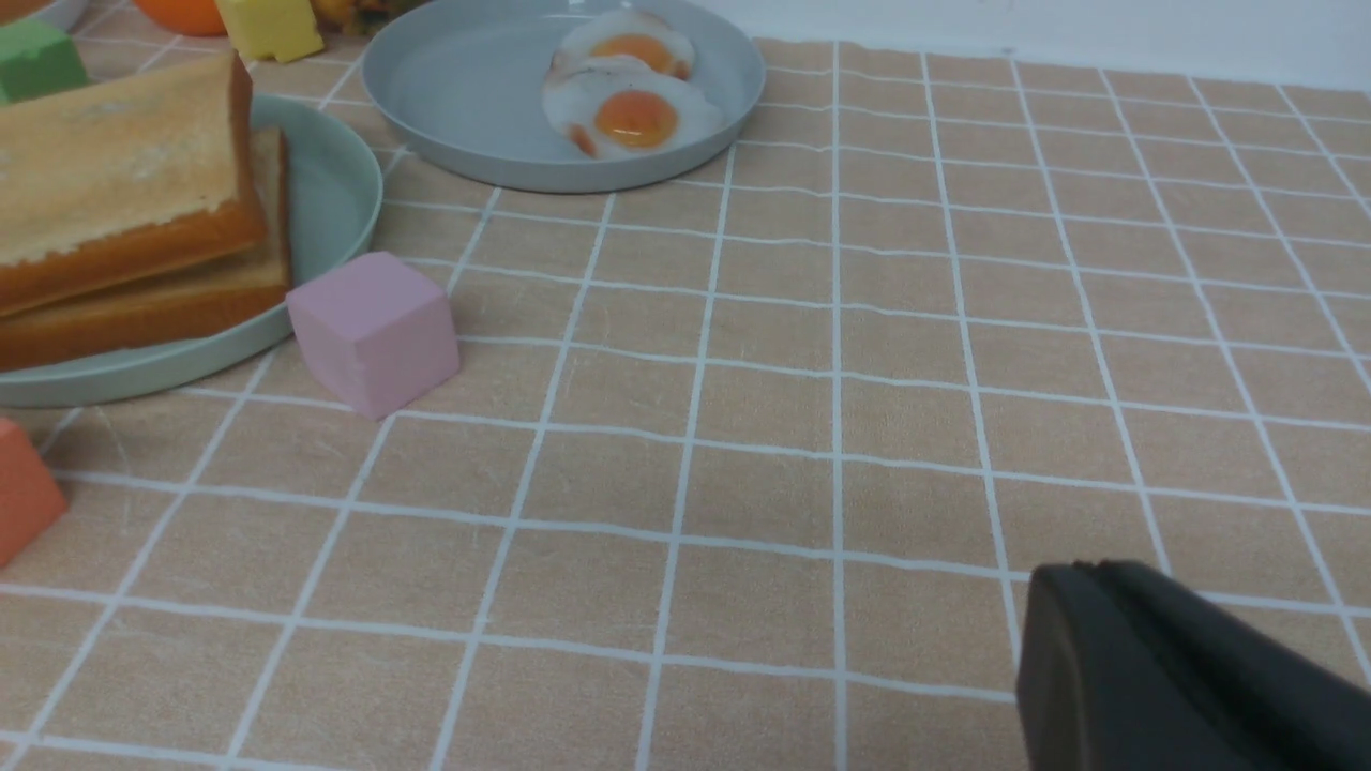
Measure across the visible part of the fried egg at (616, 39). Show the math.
Physical size ≈ 6.7 cm
Edge pixels: (566, 36), (693, 46)
Size in pixels = √((693 - 566)² + (46 - 36)²) = 127 px
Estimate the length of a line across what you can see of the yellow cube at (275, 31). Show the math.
Physical size ≈ 4.3 cm
Edge pixels: (227, 31), (318, 31)
Size in pixels = 318 - 227 = 91 px
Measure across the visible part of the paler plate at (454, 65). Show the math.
Physical size ≈ 17.9 cm
Edge pixels: (370, 96), (759, 96)
Size in pixels = 759 - 370 = 389 px
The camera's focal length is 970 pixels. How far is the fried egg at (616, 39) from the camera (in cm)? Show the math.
Depth = focal length × physical size / size in pixels = 970 × 6.7 / 127 = 51.2 cm
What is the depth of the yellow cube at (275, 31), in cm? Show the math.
Depth = focal length × physical size / size in pixels = 970 × 4.3 / 91 = 45.8 cm
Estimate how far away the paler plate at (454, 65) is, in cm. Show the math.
Depth = focal length × physical size / size in pixels = 970 × 17.9 / 389 = 44.6 cm
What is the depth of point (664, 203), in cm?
41.5
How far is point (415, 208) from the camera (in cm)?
40.2
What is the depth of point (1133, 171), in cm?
45.4
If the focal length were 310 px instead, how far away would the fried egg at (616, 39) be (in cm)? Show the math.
Depth = focal length × physical size / size in pixels = 310 × 6.7 / 127 = 16.4 cm
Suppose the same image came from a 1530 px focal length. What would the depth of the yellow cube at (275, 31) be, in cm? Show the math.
Depth = focal length × physical size / size in pixels = 1530 × 4.3 / 91 = 72.3 cm
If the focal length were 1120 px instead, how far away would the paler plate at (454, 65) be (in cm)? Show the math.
Depth = focal length × physical size / size in pixels = 1120 × 17.9 / 389 = 51.5 cm
